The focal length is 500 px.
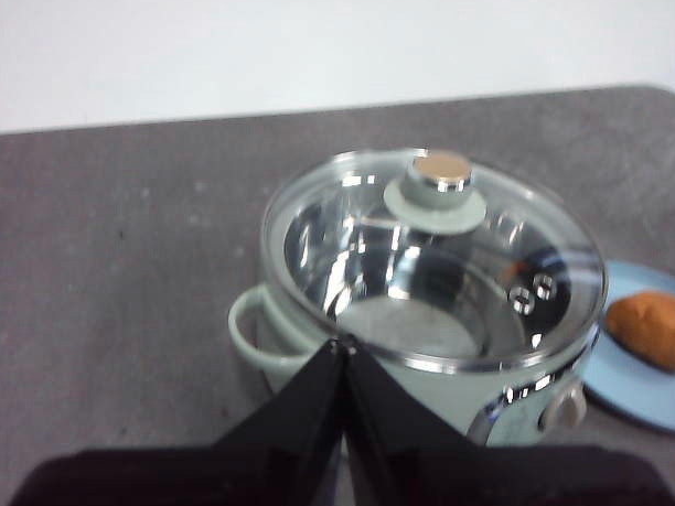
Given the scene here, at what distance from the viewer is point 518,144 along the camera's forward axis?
0.790 m

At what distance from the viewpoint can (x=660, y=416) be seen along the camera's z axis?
0.411 metres

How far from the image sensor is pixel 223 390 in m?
0.408

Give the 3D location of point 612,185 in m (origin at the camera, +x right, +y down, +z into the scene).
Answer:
(0.391, -0.096, 0.711)

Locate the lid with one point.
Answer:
[434, 260]

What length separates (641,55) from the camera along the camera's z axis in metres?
1.036

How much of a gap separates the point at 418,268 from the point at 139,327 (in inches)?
10.02

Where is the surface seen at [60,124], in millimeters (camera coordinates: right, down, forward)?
(-392, -183, 715)

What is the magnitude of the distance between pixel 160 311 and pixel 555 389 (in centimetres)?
33.9

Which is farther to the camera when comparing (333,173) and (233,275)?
(233,275)

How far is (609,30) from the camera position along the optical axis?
0.965m

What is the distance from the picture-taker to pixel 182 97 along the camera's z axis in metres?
0.751

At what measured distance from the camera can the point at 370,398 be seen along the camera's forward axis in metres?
0.095

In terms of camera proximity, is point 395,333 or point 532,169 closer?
point 395,333

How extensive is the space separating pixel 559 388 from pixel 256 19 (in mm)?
642

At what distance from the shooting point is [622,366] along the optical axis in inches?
17.70

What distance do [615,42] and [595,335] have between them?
0.914m

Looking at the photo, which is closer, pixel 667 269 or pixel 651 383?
pixel 651 383
